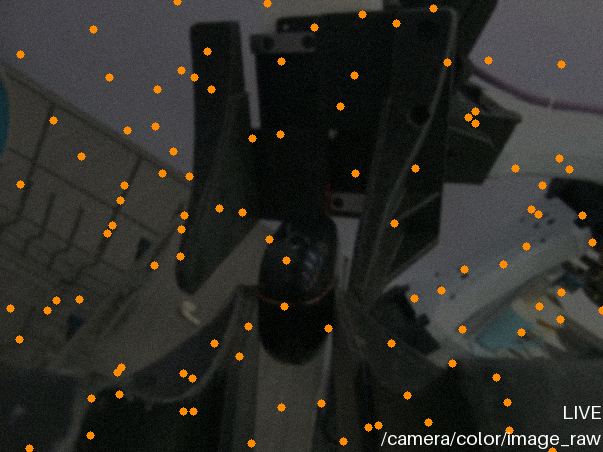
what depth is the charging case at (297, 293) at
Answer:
12.7 cm.
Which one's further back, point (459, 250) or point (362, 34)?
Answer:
Point (459, 250).
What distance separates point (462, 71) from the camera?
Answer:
27.1 cm.
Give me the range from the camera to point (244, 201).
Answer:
21.7 cm.
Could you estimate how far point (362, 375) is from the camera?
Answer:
7.7 cm.
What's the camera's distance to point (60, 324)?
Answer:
41.0 cm.
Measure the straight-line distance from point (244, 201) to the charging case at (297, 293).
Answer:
9.9 cm.
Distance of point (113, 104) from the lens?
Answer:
77.3 cm.
